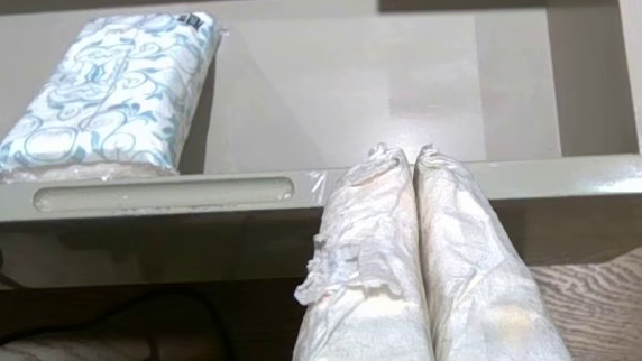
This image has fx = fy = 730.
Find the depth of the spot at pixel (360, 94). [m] 0.56
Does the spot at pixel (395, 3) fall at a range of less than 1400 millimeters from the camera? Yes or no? Yes.
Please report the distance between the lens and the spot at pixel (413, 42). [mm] 565
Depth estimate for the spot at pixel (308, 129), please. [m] 0.55
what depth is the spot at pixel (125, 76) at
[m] 0.48
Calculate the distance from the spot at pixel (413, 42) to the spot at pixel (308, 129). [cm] 11
